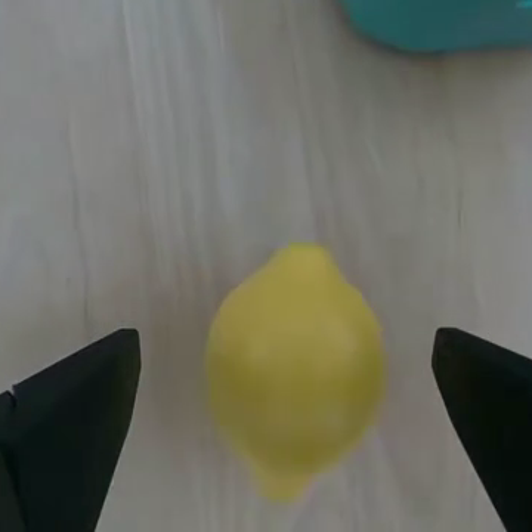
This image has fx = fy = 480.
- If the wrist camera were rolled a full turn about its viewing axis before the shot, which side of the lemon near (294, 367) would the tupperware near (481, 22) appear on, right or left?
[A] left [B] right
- [B] right
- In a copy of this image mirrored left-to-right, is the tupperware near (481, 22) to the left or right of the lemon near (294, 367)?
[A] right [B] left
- [B] left
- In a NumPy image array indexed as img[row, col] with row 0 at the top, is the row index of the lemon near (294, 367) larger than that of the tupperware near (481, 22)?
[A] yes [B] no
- [A] yes
